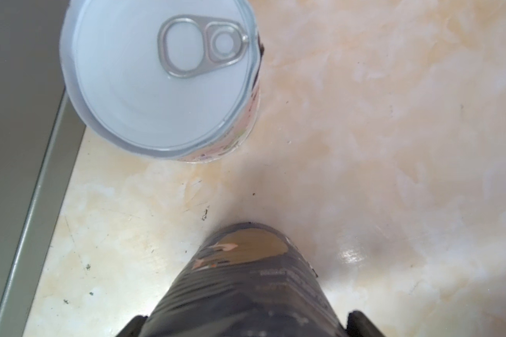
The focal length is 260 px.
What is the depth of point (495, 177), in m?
0.150
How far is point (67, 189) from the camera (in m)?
0.161
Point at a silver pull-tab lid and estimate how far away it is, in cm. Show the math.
Position in the image: (223, 34)
Edges: (158, 46), (247, 46)
Span in pixels = 247 - 158 = 89 px
Actual span ~ 3.3 cm
Depth = focal length * actual span / span in pixels = 260 * 3.3 / 89 = 9.6 cm
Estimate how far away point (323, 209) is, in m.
0.155
